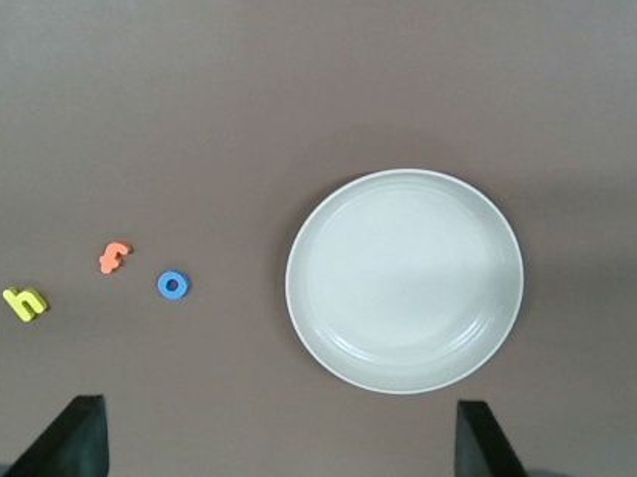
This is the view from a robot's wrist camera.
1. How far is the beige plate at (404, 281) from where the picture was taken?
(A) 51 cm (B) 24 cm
A
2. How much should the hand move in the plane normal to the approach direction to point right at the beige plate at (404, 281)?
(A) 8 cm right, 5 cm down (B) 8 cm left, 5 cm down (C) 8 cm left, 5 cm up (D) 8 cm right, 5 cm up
A
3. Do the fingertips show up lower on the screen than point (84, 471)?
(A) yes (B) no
B
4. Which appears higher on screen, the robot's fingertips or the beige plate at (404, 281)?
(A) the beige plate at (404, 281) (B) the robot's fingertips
A
